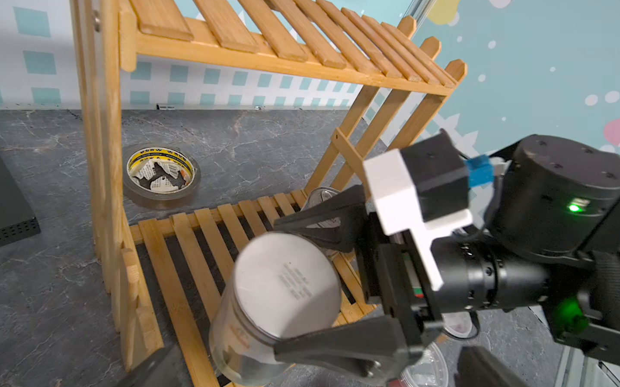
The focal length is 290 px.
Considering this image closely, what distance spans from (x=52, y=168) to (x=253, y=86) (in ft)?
1.27

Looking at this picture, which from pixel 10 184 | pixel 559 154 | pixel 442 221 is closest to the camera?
pixel 442 221

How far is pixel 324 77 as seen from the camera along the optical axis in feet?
0.60

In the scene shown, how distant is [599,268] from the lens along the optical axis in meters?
0.17

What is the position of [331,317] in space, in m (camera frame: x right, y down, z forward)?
(0.014, 0.076, 0.187)

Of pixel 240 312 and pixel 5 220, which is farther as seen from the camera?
pixel 5 220

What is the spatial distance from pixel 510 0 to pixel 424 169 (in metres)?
0.70

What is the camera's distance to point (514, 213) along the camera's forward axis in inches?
7.12

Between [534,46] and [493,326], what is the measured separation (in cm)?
52.9

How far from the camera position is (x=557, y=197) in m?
0.16

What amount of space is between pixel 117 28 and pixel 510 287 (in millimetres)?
254

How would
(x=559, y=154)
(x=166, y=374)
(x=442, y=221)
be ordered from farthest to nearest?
(x=559, y=154)
(x=442, y=221)
(x=166, y=374)

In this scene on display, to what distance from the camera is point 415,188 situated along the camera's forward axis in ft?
0.45

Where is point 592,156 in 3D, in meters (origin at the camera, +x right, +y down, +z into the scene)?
(0.173, -0.021, 0.175)

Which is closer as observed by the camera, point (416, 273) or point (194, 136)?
point (416, 273)

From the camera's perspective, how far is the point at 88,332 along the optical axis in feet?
0.88

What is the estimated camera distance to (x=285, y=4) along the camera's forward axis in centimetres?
19.6

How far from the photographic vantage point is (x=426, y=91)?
0.26 m

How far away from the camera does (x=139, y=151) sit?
0.40m

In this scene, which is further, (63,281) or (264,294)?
(63,281)

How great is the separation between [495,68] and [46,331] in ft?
2.76

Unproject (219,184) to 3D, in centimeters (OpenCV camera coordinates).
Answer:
(-13.9, -1.3, 44.9)

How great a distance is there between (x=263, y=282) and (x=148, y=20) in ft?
0.46
